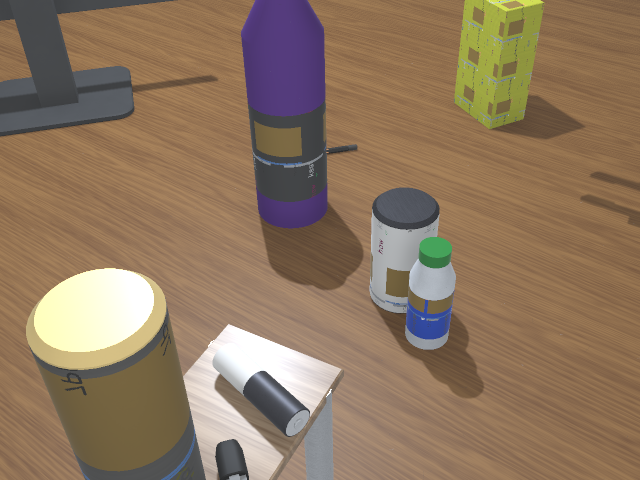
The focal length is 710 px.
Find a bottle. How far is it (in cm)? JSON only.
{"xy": [430, 295], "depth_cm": 66.6}
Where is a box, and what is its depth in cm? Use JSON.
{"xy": [497, 58], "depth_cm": 96.8}
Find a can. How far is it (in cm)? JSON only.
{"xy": [398, 243], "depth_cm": 68.8}
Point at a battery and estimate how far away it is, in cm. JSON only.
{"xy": [261, 389], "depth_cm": 38.8}
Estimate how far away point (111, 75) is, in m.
1.174
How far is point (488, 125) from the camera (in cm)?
103.3
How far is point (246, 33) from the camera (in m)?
0.737
